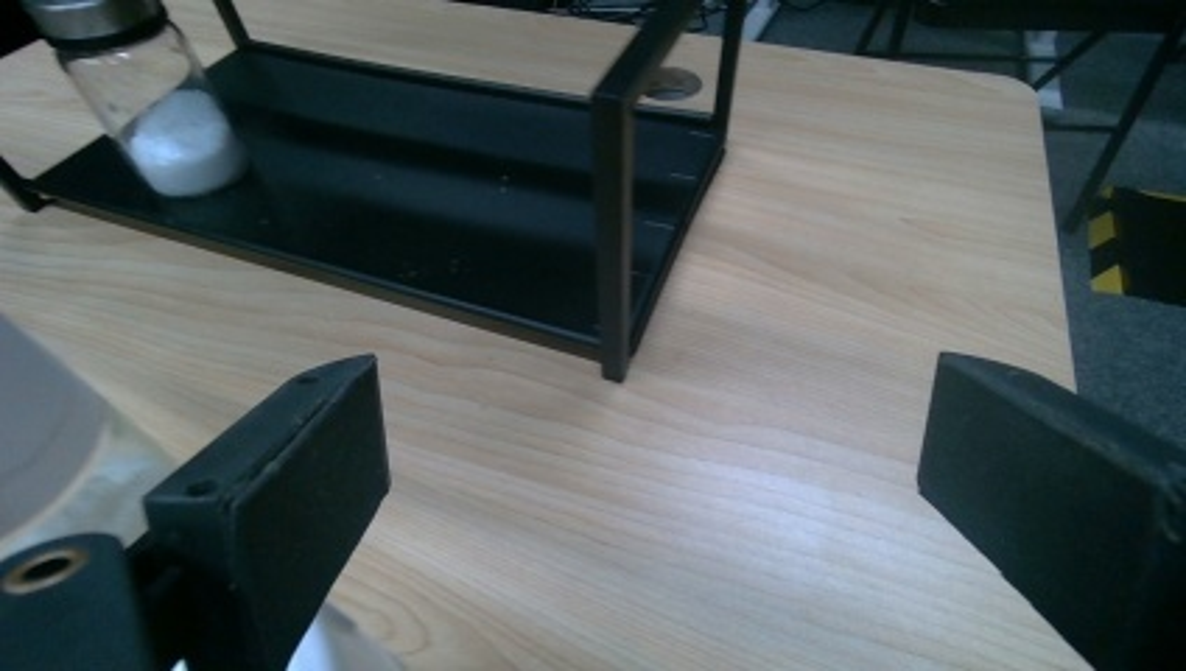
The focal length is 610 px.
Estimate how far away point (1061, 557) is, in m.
0.068
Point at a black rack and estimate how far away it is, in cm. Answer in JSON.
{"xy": [482, 202], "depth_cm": 34.6}
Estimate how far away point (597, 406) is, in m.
0.272
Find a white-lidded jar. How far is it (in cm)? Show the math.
Position in the image: (124, 54)
Edge pixels: (96, 112), (188, 49)
Size in pixels = sqrt((188 - 96)^2 + (112 - 49)^2) = 112 px
Actual size ≈ 5.7 cm
Distance from the camera = focal length * actual size / size in pixels = 610 * 5.7 / 112 = 31.0 cm
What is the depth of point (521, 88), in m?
0.419
